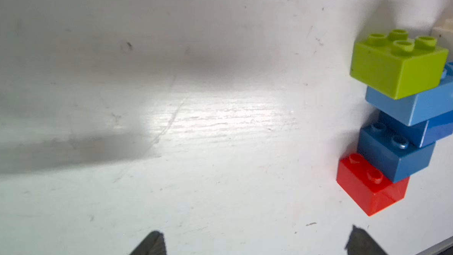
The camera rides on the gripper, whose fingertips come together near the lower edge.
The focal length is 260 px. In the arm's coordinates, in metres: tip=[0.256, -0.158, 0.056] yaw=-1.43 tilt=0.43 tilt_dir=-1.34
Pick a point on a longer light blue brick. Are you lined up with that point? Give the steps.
Longer light blue brick: at (443, 102)
Going straight down, the gripper lands at: (223, 166)
Error right in the image ~ 0.118 m
Error up in the image ~ 0.025 m
Image right, in the arm's axes = (cos(yaw), sin(yaw)) = (cos(-1.43), sin(-1.43)) = (0.140, -0.990)
Image up, in the arm's axes = (-sin(yaw), cos(yaw)) = (0.990, 0.140)
Move = error right * image right + error up * image up = 0.118 * (0.140, -0.990) + 0.025 * (0.990, 0.140) = (0.041, -0.113) m
Target = tip + move = (0.256, -0.158) + (0.041, -0.113) = (0.297, -0.271) m
Distance to move = sqrt(0.041**2 + (-0.113)**2) = 0.120 m
Lined up (within 0.02 m)? 0.120 >= 0.02, so no
